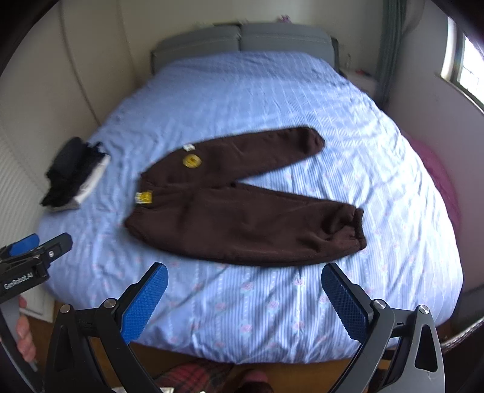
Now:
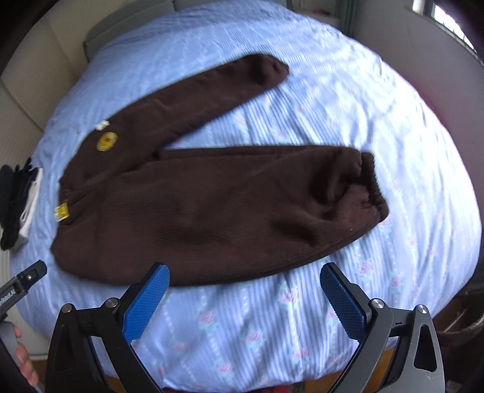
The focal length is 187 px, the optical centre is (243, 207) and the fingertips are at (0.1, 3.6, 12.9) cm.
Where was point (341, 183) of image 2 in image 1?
[340, 224]
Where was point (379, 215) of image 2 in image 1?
[359, 245]
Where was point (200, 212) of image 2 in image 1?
[258, 224]
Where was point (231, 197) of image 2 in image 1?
[278, 220]
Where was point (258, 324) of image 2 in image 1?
[278, 296]
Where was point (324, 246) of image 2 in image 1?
[323, 255]
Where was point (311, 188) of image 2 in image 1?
[322, 224]
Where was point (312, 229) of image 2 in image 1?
[318, 244]
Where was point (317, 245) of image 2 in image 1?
[320, 254]
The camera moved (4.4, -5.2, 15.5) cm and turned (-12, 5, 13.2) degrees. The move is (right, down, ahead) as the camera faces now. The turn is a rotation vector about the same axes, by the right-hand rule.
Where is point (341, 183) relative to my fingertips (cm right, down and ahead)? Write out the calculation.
Same point in image 1: (340, 224)
Lens distortion: too large to triangulate
Depth ≈ 18.6 cm
Right of the camera ≈ 10.9 cm
Down from the camera ≈ -2.6 cm
From the fingertips = (right, down, depth) − fingertips = (10.9, -2.6, 18.6) − (0.1, 3.6, 12.9) = (10.8, -6.2, 5.7) cm
Is that point where the fingertips would close? no
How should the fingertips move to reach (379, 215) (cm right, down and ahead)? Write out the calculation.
Same point in image 1: (359, 245)
Lens distortion: large, but it mostly cancels out here
Without the rotation = (359, 245) rotated by (12, -5, -13.2) degrees = (338, 181)
Parallax in x = 338 − 379 = -41 px
Pixels from centre = 338 − 243 = 95 px
Depth = (focal length × move right − pixels from centre × move ahead) ÷ parallax = (187 × 4.4 − 95 × 15.5) ÷ (-41) = (822.8 − 1472.5) ÷ (-41) = -649.7 ÷ (-41) = 15.8 cm
Right of the camera ≈ 14.2 cm
Down from the camera ≈ 0.9 cm
From the fingertips = (right, down, depth) − fingertips = (14.2, 0.9, 15.8) − (0.1, 3.6, 12.9) = (14.1, -2.7, 2.9) cm
Is that point where the fingertips would close? no
